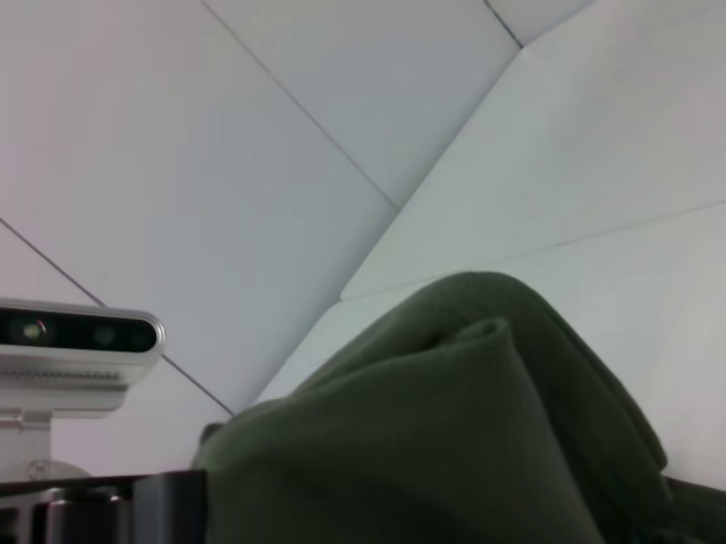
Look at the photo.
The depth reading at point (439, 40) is 113 cm.
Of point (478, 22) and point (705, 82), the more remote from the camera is point (478, 22).
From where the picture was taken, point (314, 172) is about 100 cm away.
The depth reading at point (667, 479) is 31 cm.
